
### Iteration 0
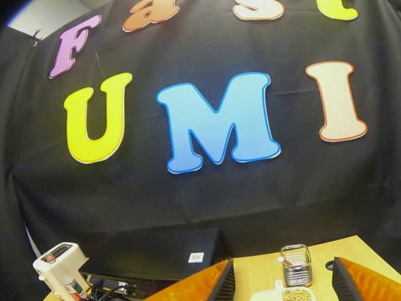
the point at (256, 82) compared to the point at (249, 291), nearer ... The point at (249, 291).
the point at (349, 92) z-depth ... 0.567 m.

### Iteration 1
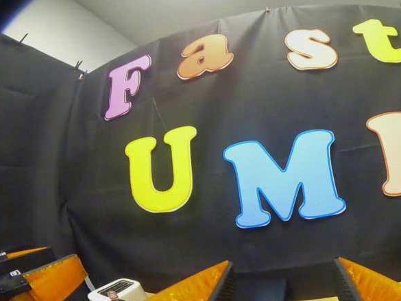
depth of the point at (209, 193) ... 0.710 m.
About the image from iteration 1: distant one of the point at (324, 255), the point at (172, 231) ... The point at (172, 231).
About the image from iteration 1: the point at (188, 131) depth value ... 0.779 m.
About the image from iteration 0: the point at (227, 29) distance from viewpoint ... 0.657 m.
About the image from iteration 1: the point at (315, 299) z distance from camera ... 0.503 m.
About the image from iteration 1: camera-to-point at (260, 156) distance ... 0.662 m.
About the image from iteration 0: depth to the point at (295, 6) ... 0.615 m.
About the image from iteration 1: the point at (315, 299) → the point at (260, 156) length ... 0.594 m.
